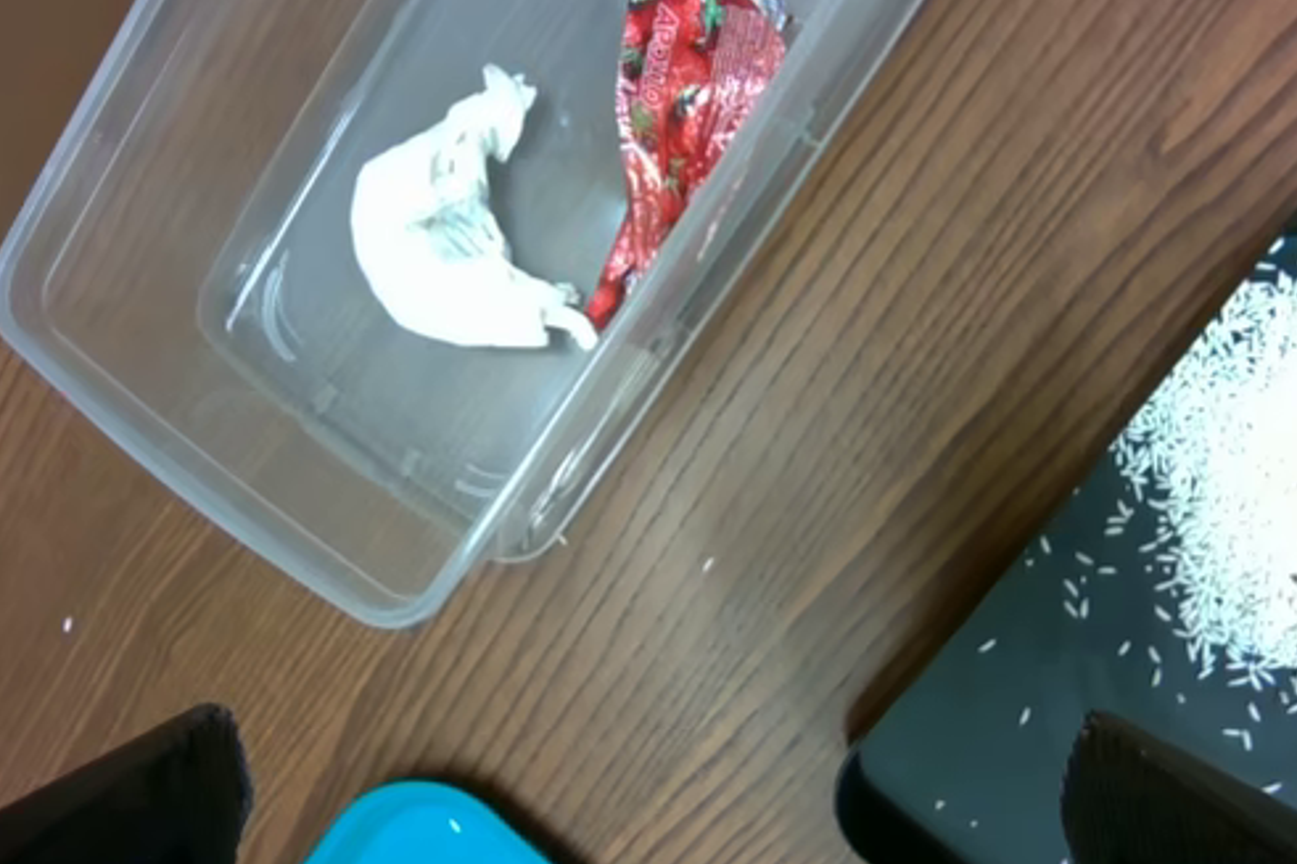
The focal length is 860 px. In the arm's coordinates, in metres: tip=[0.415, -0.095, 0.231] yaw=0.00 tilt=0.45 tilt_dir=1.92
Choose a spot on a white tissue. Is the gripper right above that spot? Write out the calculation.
White tissue: at (455, 294)
Where the gripper would land: (756, 527)
Gap right in the picture ≈ -0.106 m
Gap up in the picture ≈ 0.086 m
Picture right, in the arm's axes = (cos(yaw), sin(yaw)) = (cos(0.00), sin(0.00)) = (1.000, 0.000)
Picture up, in the arm's axes = (-sin(yaw), cos(yaw)) = (0.000, 1.000)
Move = gap right * picture right + gap up * picture up = -0.106 * (1.000, 0.000) + 0.086 * (0.000, 1.000) = (-0.106, 0.086) m
New position = tip + move = (0.415, -0.095) + (-0.106, 0.086) = (0.309, -0.009) m
Length of the move = sqrt((-0.106)^2 + 0.086^2) = 0.136 m
Lined up (within 0.02 m)? 0.136 >= 0.02, so no
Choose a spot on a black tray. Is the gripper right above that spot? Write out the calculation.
Black tray: at (970, 854)
Where the gripper would land: (756, 527)
Gap right in the picture ≈ 0.080 m
Gap up in the picture ≈ -0.121 m
Picture right, in the arm's axes = (cos(yaw), sin(yaw)) = (cos(0.00), sin(0.00)) = (1.000, 0.000)
Picture up, in the arm's axes = (-sin(yaw), cos(yaw)) = (0.000, 1.000)
Move = gap right * picture right + gap up * picture up = 0.080 * (1.000, 0.000) + (-0.121) * (0.000, 1.000) = (0.080, -0.121) m
New position = tip + move = (0.415, -0.095) + (0.080, -0.121) = (0.495, -0.216) m
Length of the move = sqrt(0.080^2 + (-0.121)^2) = 0.145 m
Lined up (within 0.02 m)? 0.145 >= 0.02, so no
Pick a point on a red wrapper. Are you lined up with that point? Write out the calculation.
Red wrapper: at (706, 17)
Where the gripper would land: (756, 527)
Gap right in the picture ≈ -0.015 m
Gap up in the picture ≈ 0.177 m
Picture right, in the arm's axes = (cos(yaw), sin(yaw)) = (cos(0.00), sin(0.00)) = (1.000, 0.000)
Picture up, in the arm's axes = (-sin(yaw), cos(yaw)) = (0.000, 1.000)
Move = gap right * picture right + gap up * picture up = -0.015 * (1.000, 0.000) + 0.177 * (0.000, 1.000) = (-0.015, 0.177) m
New position = tip + move = (0.415, -0.095) + (-0.015, 0.177) = (0.400, 0.082) m
Length of the move = sqrt((-0.015)^2 + 0.177^2) = 0.178 m
Lined up (within 0.02 m)? 0.178 >= 0.02, so no
